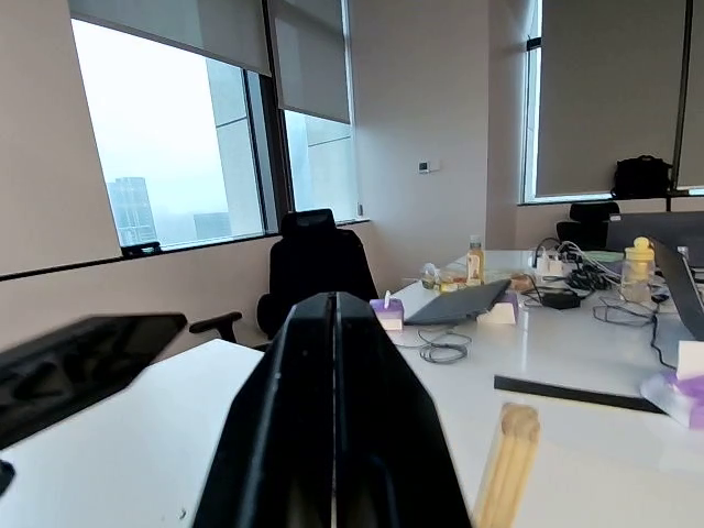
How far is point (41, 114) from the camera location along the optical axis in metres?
1.08

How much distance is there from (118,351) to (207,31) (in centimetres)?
205.1

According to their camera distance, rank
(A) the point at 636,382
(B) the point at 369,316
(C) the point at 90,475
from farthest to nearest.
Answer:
(A) the point at 636,382 > (C) the point at 90,475 > (B) the point at 369,316

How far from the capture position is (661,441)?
1.503ft

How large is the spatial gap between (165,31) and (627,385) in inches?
80.66

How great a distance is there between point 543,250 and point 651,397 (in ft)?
2.93

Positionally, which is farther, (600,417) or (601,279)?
(601,279)

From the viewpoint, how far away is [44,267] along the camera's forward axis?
1117 millimetres

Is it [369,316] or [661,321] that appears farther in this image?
[661,321]

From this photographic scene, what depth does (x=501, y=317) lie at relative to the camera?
891 mm

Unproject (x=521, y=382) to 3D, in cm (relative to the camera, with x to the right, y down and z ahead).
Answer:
(34.0, 18.5, 62.9)

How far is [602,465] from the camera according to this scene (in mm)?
430

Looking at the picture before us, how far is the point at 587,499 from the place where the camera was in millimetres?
384

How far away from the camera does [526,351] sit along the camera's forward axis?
2.444 feet

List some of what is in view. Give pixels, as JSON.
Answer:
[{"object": "office chair", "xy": [320, 265]}]

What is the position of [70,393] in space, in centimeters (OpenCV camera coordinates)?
(-9.7, 3.9, 11.9)

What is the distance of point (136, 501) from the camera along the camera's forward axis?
0.43m

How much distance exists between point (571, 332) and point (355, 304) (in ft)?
3.01
